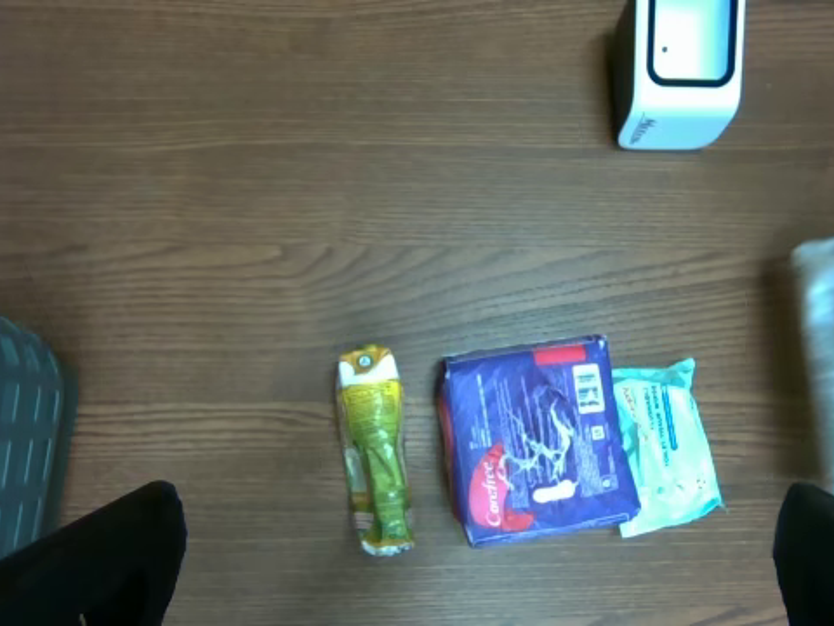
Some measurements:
Which vertical line of a 3x3 composition grid lies closer to the barcode: right or left?

Right

Suppose a hand presses on the camera-view right side of the crinkled pale green wipes packet at [666, 444] and shoves it sideways; will the crinkled pale green wipes packet at [666, 444] go away from the gripper or toward the gripper?

Toward the gripper

